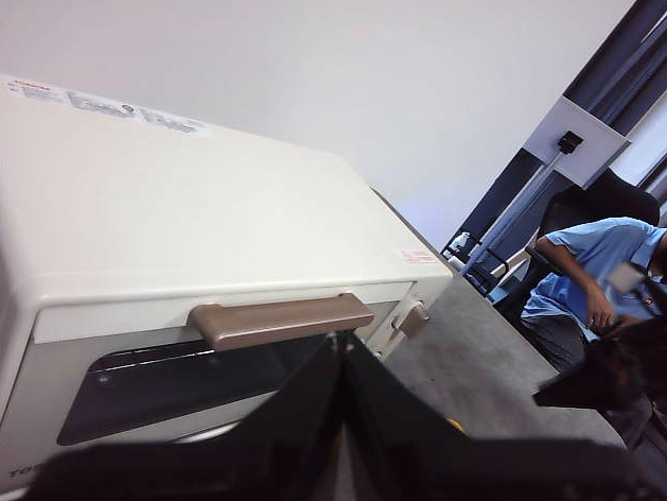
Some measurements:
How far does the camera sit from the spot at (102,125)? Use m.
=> roughly 0.332 m
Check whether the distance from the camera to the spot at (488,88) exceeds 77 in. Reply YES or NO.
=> NO
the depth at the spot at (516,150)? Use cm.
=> roughly 144.2 cm
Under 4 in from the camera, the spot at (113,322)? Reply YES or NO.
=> NO
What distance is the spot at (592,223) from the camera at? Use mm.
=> roughly 1683 mm
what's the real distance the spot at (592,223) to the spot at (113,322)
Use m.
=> roughly 1.772 m
